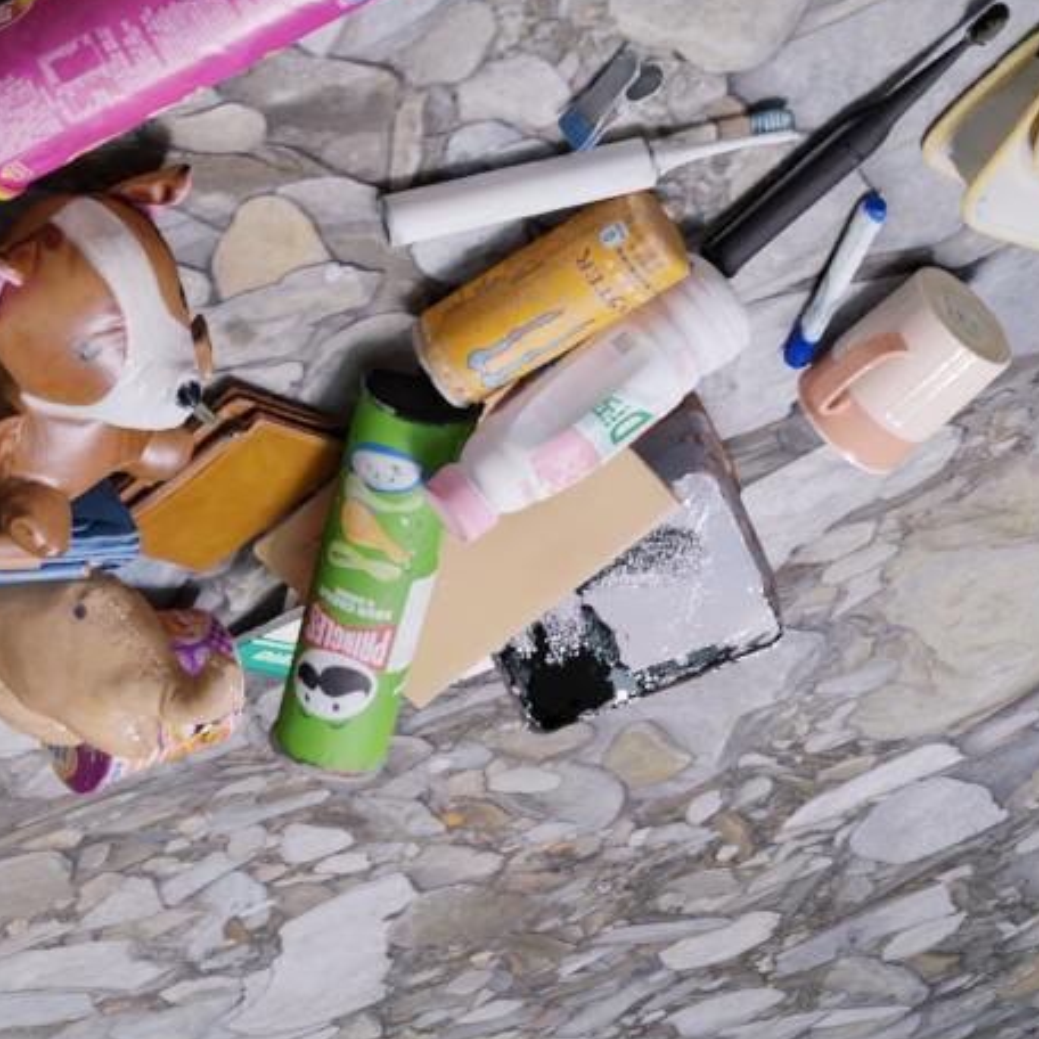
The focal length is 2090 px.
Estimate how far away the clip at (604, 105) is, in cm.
101.8
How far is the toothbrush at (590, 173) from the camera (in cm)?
105.5
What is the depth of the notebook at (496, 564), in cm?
121.6
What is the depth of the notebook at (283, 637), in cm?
139.2
